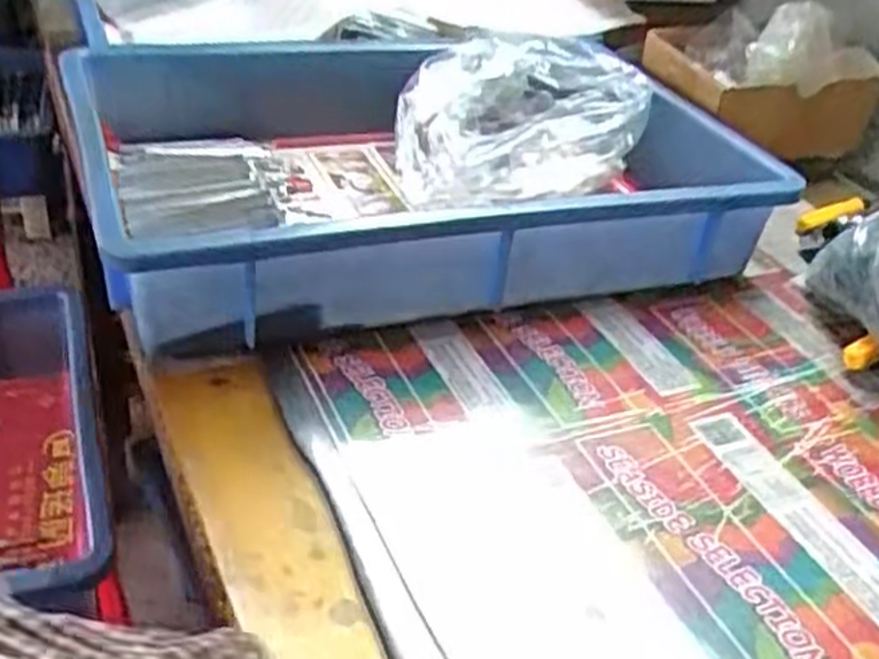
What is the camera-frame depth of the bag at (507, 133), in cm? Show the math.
Opposite edges: (393, 128), (651, 107)
Physical size parallel to the image plane ≈ 19.2 cm
Apparent size = √((651 − 393)² + (128 − 107)²) = 259 px
Focal length ≈ 940 px
Distance = focal length × physical size / apparent size = 940 × 19.2 / 259 = 69.7 cm
